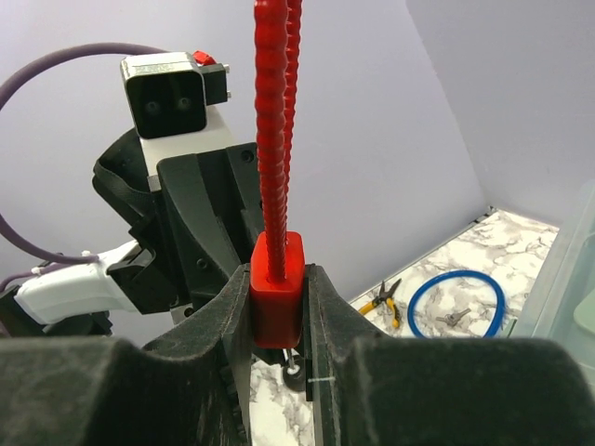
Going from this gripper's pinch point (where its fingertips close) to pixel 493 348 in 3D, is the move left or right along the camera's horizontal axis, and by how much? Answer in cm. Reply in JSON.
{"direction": "right", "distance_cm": 2.4}

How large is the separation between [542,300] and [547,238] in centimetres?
43.8

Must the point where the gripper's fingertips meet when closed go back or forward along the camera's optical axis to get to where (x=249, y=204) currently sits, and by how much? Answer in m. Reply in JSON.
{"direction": "forward", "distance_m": 0.047}

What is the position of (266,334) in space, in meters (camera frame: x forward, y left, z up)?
(0.126, 0.012, -0.038)

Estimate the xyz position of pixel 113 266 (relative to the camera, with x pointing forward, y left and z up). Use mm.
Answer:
(330, 170, -37)

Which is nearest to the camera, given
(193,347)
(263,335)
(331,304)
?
(193,347)

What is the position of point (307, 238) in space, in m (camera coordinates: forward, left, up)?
(0.841, -0.016, -0.029)

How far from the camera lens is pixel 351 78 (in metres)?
0.76

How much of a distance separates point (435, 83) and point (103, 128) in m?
0.69

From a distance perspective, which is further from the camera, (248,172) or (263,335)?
(248,172)

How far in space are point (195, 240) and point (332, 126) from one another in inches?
25.50

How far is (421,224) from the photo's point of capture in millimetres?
892

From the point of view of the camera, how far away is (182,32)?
2.172 ft

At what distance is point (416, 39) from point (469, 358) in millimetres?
862

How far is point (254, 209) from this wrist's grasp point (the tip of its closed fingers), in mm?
58

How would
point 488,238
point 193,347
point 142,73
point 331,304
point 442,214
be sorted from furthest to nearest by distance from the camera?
point 442,214
point 488,238
point 142,73
point 331,304
point 193,347

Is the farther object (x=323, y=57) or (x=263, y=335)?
(x=323, y=57)

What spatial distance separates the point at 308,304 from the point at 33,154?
0.76m

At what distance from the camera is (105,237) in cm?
74.1

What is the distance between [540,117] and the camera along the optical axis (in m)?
0.61

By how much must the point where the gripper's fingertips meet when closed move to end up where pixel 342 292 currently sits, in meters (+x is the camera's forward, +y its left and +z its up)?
(0.754, -0.110, -0.145)

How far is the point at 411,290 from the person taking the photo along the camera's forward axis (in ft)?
2.56

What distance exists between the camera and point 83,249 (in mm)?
740

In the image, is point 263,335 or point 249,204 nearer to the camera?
point 263,335

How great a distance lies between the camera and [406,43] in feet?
2.49

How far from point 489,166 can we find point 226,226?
78.5cm

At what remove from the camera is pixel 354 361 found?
0.122ft
